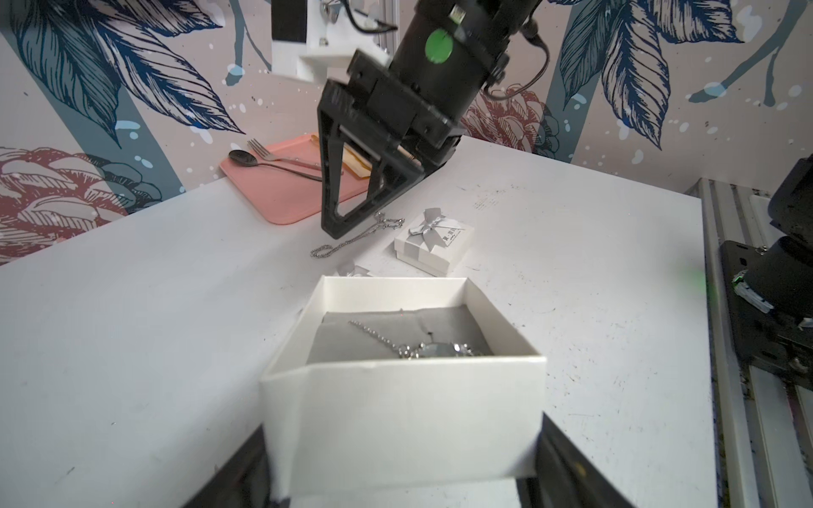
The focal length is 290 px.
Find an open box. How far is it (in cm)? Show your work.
Location: (396, 386)
Endpoints: (260, 393), (545, 366)
Apparent span = √((545 - 260)² + (393 - 366)²) = 286 px
True span ≈ 6.9 cm
Distance = focal length · true span / apparent span = 290 · 6.9 / 286 = 7.0 cm
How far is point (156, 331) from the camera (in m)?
0.289
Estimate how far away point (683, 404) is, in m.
0.240
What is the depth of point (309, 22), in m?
0.181
